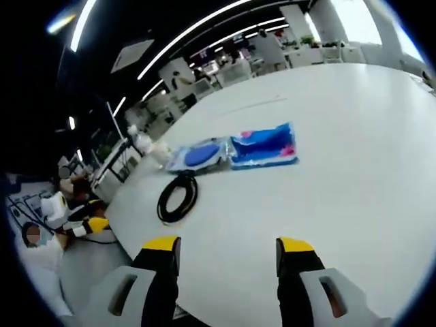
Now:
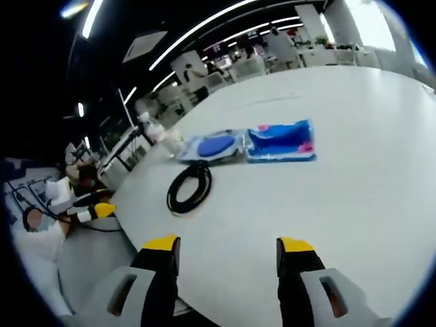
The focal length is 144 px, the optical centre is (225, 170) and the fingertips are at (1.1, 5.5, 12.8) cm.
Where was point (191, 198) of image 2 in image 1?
[180, 208]
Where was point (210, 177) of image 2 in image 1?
[196, 186]
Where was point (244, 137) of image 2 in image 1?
[227, 145]
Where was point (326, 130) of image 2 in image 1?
[309, 131]
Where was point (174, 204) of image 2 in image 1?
[164, 214]
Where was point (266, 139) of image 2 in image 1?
[248, 146]
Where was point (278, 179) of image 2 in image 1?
[261, 184]
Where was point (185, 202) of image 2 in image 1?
[174, 212]
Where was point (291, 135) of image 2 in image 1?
[272, 139]
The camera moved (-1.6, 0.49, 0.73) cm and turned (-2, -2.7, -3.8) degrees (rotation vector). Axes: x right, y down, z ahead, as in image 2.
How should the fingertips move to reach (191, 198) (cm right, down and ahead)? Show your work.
In image 1: (180, 208)
Lens distortion: small
With the camera's turn undone = (180, 208) rotated by (2, 2.7, 3.8) degrees = (185, 199)
Parallax in x = 185 - 191 = -6 px, too small to triangulate
Depth ≈ 25.4 cm
Right of the camera ≈ -6.1 cm
Down from the camera ≈ 5.2 cm
Offset = (right, down, depth) - fingertips = (-6.1, 5.2, 25.4) - (1.1, 5.5, 12.8) = (-7.2, -0.3, 12.6) cm
Between the fingers? no
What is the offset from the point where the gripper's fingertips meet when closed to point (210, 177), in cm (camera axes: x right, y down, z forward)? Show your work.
In image 1: (196, 186)
Lens distortion: small
With the camera's turn undone = (196, 186) rotated by (2, 2.7, 3.8) degrees = (202, 179)
Parallax in x = 202 - 210 = -8 px, too small to triangulate
Depth ≈ 26.7 cm
Right of the camera = (x - centre x) * depth / focal length = (210 - 225) * 26.7 / 144 = -2.8 cm
Down from the camera = (y - centre y) * depth / focal length = (177 - 170) * 26.7 / 144 = 1.3 cm
Offset = (right, down, depth) - fingertips = (-2.8, 1.3, 26.7) - (1.1, 5.5, 12.8) = (-3.9, -4.2, 13.9) cm
Between the fingers? no
